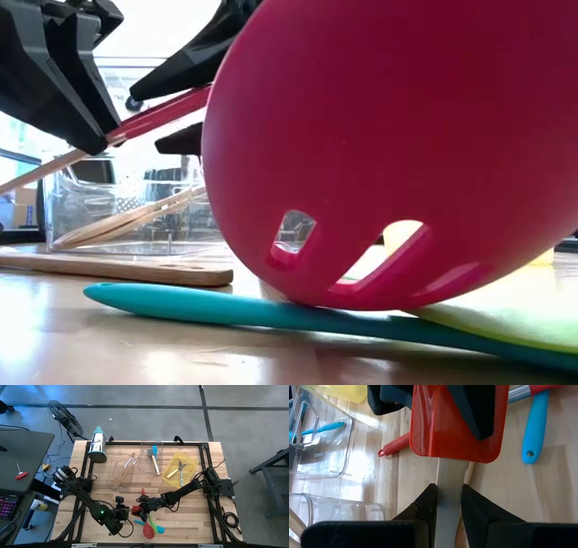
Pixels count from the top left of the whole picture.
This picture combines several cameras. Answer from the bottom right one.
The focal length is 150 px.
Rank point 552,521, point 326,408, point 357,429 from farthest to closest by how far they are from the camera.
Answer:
point 326,408, point 357,429, point 552,521

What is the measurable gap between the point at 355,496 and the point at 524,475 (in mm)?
280

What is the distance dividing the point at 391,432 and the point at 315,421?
0.345 meters

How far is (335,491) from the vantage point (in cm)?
31.0

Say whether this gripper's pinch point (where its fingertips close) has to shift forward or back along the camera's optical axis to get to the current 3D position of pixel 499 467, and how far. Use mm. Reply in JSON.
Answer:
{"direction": "forward", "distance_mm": 63}

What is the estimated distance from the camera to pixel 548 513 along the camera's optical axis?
141 millimetres

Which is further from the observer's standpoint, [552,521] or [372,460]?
[372,460]

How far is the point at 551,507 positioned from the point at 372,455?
0.922ft

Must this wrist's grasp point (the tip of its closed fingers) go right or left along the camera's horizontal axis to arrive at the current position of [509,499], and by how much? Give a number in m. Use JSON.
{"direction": "right", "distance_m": 0.073}

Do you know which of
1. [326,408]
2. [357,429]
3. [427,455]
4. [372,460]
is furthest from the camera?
[326,408]

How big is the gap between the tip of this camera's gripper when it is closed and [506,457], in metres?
0.102

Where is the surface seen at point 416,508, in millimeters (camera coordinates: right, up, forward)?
(-8, -19, 69)

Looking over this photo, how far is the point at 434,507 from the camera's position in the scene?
0.082m

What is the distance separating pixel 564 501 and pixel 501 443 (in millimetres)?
102

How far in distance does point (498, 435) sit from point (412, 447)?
0.058m

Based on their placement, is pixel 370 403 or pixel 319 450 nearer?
pixel 370 403

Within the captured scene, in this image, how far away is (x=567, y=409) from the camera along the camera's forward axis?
155 mm

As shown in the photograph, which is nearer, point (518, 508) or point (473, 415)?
point (473, 415)

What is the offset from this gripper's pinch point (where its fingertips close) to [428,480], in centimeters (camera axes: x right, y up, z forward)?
(-2.0, 0.0, 10.3)

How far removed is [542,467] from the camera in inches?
6.01

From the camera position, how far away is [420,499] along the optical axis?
79 mm

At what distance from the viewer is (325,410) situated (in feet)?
1.435

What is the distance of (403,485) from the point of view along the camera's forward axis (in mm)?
230

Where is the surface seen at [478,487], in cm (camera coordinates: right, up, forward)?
(5.4, -2.3, 17.7)

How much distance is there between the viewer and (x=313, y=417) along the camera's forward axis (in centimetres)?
46.3

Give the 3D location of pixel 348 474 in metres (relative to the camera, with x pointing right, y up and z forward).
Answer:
(-0.180, -0.014, 0.303)

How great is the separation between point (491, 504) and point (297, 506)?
481 millimetres
